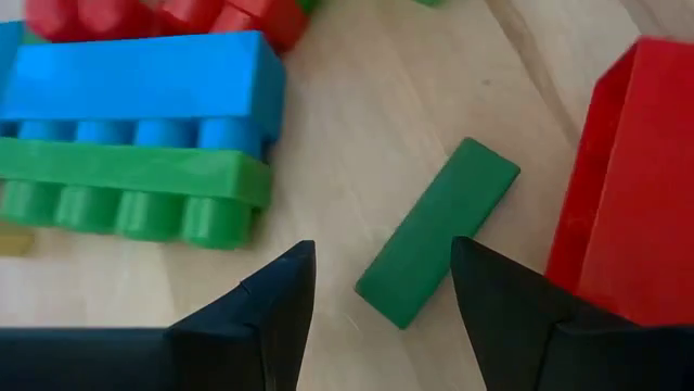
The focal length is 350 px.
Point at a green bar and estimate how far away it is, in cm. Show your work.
Location: (398, 282)
Edge pixels: (379, 309), (494, 153)
Size in the image = sqrt((494 - 379)^2 + (309 - 153)^2) = 194 px
Real size ≈ 7.4 cm
Distance from the camera = focal length * real size / size in the image = 350 * 7.4 / 194 = 13.4 cm
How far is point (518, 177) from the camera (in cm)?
14.6
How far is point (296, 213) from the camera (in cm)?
16.1
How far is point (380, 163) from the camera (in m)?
0.159
